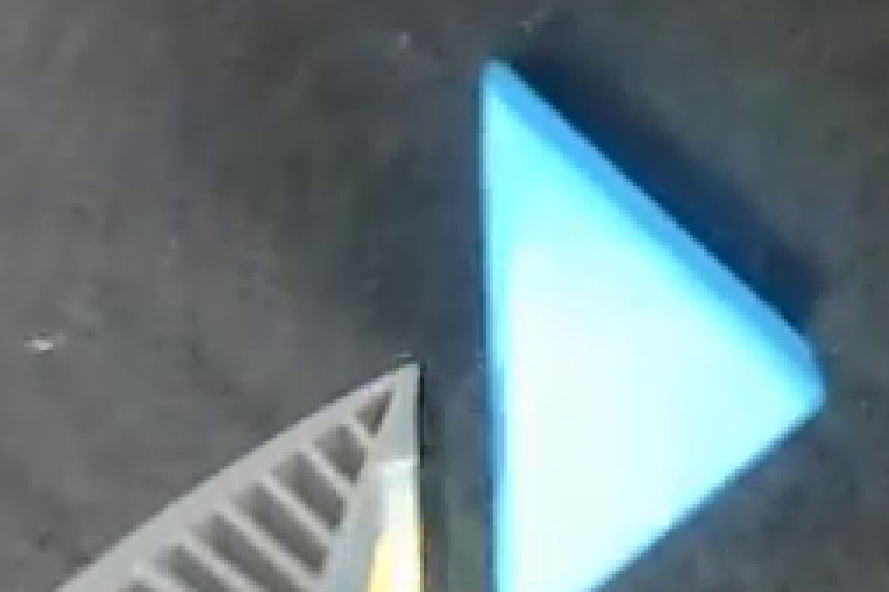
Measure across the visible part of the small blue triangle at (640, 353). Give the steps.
True size ≈ 2.3 cm
Edges: (489, 359), (811, 348)
Size in the image = √((811 - 489)² + (359 - 348)²) = 322 px
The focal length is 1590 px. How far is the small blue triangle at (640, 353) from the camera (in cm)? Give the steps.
Depth = focal length × true size / size in the image = 1590 × 2.3 / 322 = 11.4 cm
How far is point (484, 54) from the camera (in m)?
0.108
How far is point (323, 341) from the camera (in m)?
0.118
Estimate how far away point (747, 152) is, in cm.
11.1
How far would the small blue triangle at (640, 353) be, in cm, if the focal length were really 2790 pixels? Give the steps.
Depth = focal length × true size / size in the image = 2790 × 2.3 / 322 = 19.9 cm
